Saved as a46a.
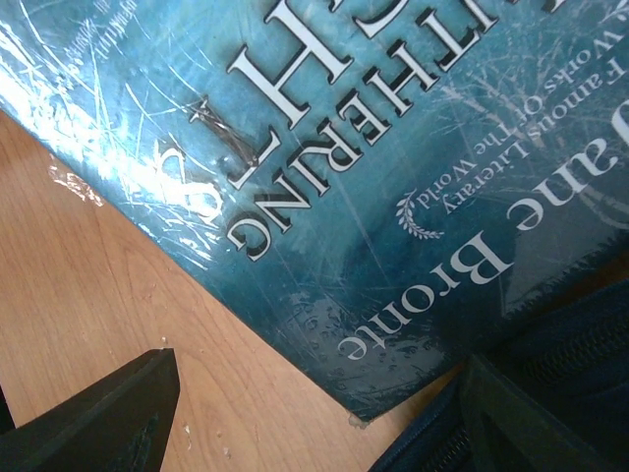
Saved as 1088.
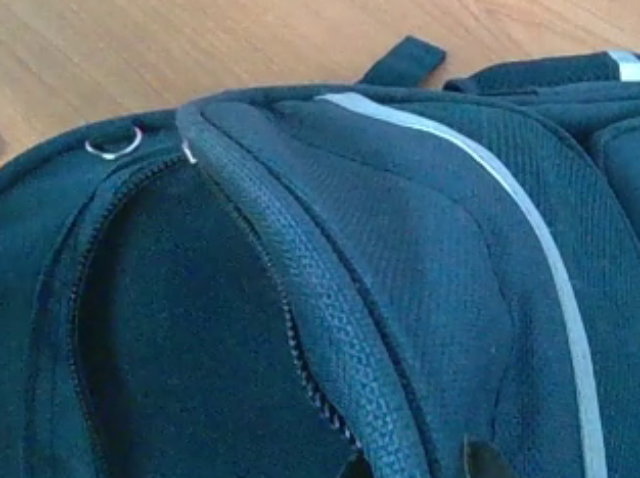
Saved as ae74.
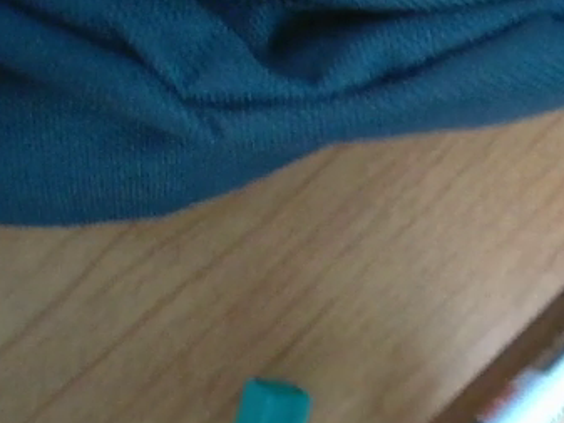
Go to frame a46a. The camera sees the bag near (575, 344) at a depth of 9 centimeters.
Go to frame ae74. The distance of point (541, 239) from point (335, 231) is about 4 centimeters.
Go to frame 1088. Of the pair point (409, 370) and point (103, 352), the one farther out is point (103, 352).
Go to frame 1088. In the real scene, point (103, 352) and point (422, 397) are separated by 14 centimeters, point to point.
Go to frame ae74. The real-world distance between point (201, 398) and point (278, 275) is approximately 3 centimeters.
